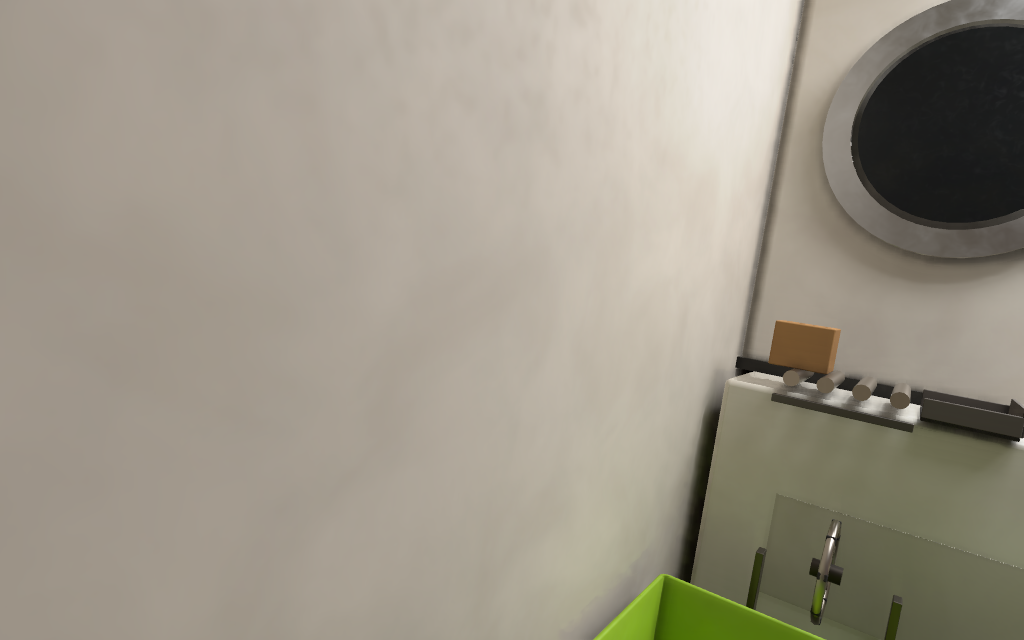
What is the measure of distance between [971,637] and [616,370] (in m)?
1.174

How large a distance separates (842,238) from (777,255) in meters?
0.202

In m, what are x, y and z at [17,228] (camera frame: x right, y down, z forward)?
(-0.331, -0.061, 0.406)

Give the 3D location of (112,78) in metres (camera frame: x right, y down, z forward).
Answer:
(-0.288, -0.174, 0.437)

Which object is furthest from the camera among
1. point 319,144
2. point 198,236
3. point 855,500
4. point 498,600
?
point 855,500

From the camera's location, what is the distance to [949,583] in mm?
1537

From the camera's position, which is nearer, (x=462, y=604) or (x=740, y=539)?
(x=462, y=604)

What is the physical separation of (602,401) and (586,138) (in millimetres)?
530

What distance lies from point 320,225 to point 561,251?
1.597 feet

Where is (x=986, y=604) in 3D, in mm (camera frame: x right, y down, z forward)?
(1170, 702, 1495)

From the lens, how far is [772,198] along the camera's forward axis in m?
2.114

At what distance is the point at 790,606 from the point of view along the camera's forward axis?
1.745 meters

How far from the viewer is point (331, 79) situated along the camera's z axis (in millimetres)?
588

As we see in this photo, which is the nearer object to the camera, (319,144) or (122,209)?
(122,209)

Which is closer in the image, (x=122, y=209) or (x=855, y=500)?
(x=122, y=209)

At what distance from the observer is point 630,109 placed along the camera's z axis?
3.707 ft

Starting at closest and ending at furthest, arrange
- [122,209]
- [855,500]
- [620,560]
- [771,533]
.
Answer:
[122,209] → [620,560] → [855,500] → [771,533]

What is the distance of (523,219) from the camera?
0.900 meters

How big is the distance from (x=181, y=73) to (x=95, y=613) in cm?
43.7

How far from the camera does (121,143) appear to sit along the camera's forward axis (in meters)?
0.449

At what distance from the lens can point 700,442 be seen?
76.17 inches

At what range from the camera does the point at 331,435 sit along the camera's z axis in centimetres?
66.3

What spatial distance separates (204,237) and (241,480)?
0.766 feet
